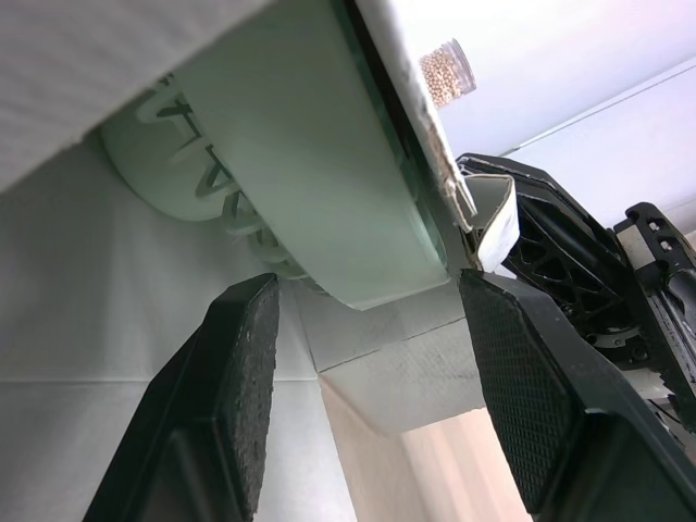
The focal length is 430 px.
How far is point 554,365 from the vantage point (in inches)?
2.41

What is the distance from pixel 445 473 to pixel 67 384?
271 millimetres

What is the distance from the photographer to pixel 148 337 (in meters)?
0.100

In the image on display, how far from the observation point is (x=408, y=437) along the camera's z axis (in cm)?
26.0

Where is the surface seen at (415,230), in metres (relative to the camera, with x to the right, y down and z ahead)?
(0.012, -0.006, 0.078)

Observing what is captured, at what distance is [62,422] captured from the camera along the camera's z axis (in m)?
0.075

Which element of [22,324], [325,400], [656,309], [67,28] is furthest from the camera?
[325,400]

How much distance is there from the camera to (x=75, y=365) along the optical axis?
0.081 meters

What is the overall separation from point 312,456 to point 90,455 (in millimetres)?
90

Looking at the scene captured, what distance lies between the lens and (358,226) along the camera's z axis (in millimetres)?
77

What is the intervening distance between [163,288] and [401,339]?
0.361ft

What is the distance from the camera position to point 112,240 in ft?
0.336

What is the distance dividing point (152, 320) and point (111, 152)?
45mm

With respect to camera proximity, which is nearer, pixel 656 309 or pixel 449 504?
pixel 656 309

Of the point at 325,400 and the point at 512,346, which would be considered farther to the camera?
the point at 325,400

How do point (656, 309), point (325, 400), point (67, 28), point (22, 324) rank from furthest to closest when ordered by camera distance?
point (325, 400) → point (656, 309) → point (22, 324) → point (67, 28)

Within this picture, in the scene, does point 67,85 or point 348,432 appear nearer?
point 67,85

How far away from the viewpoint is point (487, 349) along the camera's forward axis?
0.084m

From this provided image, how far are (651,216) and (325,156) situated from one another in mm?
140

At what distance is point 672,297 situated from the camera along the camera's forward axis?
140mm

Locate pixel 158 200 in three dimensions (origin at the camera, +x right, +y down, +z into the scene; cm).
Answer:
(-5.2, -1.7, 11.7)

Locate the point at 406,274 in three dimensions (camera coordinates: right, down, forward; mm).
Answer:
(12, 3, 87)

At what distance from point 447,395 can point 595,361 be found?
0.537 ft
